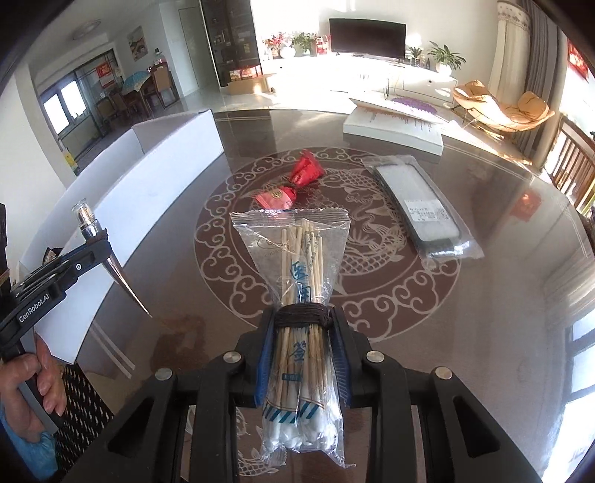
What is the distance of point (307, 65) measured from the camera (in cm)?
208.4

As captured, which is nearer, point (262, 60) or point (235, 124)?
point (235, 124)

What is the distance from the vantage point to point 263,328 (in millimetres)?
97

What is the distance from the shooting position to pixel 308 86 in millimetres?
2290

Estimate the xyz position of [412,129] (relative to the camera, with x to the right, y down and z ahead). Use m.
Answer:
(0.231, -0.260, 0.384)

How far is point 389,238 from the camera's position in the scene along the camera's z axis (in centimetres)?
26.6

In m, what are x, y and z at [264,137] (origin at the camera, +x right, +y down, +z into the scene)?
(-0.080, -0.255, 0.448)

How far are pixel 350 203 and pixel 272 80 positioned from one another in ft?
9.682

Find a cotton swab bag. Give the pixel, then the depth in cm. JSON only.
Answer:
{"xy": [298, 297], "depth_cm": 11.9}

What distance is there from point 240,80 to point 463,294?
335.2 cm

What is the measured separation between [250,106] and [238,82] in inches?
27.69

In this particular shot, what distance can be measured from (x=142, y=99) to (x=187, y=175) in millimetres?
4513

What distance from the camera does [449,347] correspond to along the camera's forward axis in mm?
184

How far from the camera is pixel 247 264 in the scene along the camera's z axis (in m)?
0.263

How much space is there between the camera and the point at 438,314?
0.206m

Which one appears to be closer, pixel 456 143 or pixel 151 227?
pixel 151 227

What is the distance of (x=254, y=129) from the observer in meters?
0.482

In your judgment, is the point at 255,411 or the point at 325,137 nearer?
the point at 255,411
